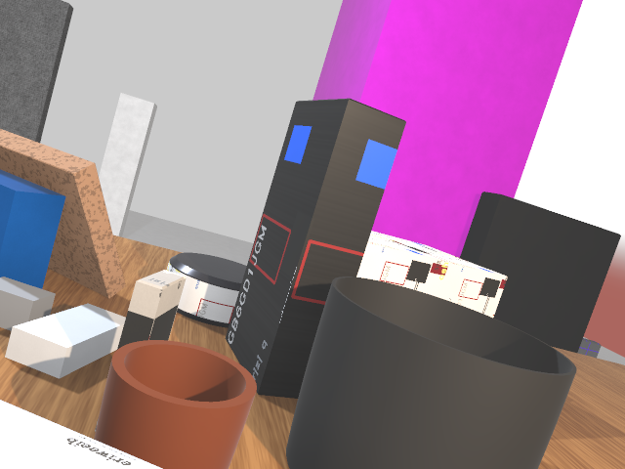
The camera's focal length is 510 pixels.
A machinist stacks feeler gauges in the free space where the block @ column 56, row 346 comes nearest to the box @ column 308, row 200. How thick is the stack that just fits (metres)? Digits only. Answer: 0.068
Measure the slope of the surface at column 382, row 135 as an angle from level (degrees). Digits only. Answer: 90
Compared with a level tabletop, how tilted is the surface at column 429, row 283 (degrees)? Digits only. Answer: 90
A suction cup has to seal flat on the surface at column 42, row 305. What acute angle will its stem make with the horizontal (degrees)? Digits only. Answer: 0
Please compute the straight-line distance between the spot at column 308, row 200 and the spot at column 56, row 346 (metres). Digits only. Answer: 0.144
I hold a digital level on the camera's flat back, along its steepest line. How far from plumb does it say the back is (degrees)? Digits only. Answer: 6
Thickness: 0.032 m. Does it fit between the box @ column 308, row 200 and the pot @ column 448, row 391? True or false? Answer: false
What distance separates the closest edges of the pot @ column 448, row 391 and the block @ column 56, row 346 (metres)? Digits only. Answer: 0.107
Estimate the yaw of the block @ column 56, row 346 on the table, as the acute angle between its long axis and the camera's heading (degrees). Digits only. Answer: 8
